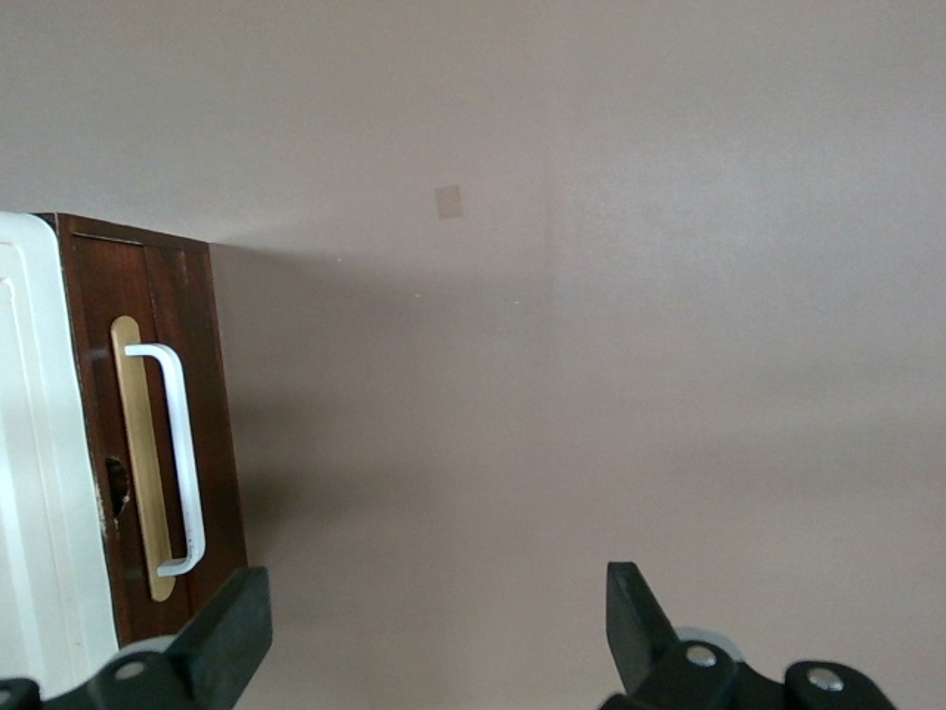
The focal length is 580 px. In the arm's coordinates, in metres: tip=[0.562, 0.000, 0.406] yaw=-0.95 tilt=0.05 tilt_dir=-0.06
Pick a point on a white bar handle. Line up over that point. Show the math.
White bar handle: pixel (163, 354)
Going straight down, the gripper lands at: (449, 365)
Error right in the picture ≈ -0.198 m
Error up in the picture ≈ 0.031 m
Picture right, in the arm's axes = (cos(yaw), sin(yaw)) = (cos(-0.95), sin(-0.95)) = (0.582, -0.813)
Picture up, in the arm's axes = (-sin(yaw), cos(yaw)) = (0.813, 0.582)
Move = error right · picture right + error up · picture up = -0.198 · (0.582, -0.813) + 0.031 · (0.813, 0.582) = (-0.090, 0.179) m
Goal = tip + move = (0.562, 0.000) + (-0.090, 0.179) = (0.472, 0.179) m
Length of the move = √((-0.090)² + 0.179²) = 0.200 m
Lined up to begin with (within 0.02 m)? 0.200 ≥ 0.02, so no
